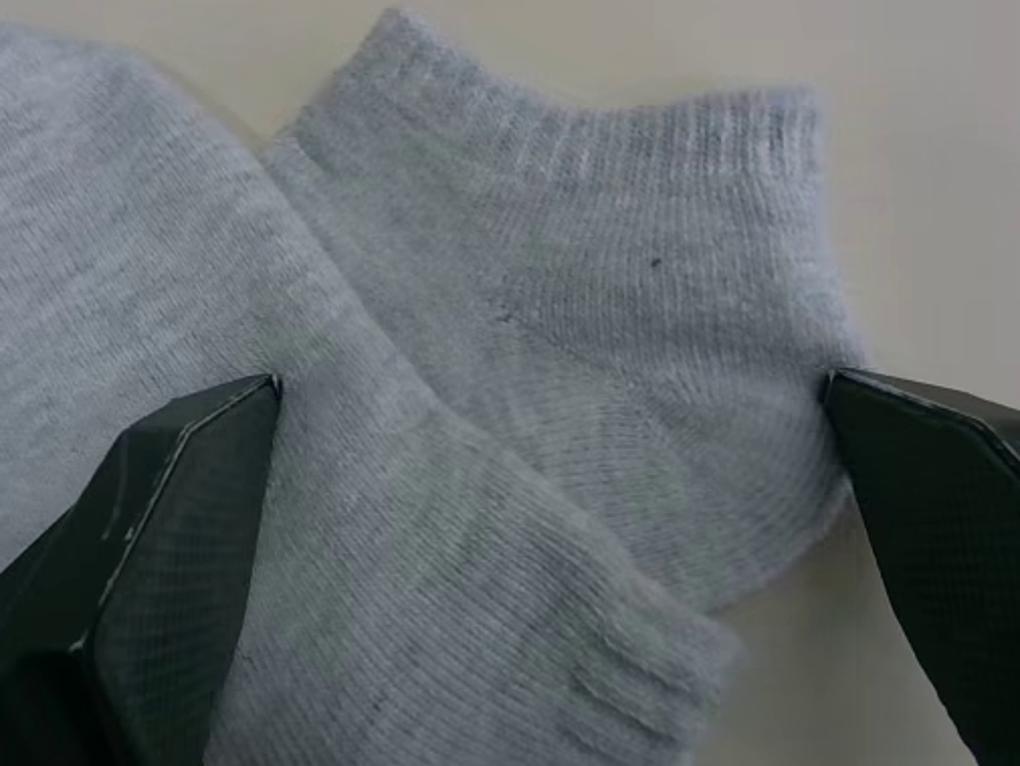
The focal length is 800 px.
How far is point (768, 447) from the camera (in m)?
0.091
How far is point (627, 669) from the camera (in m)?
0.079
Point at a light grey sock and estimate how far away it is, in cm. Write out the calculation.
Pixel: (604, 283)
Edge pixels: (477, 420), (752, 92)
Span in pixels = √((752 − 477)² + (420 − 92)²) = 428 px
True span ≈ 5.7 cm
Depth = focal length × true span / span in pixels = 800 × 5.7 / 428 = 10.7 cm
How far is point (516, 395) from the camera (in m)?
0.098
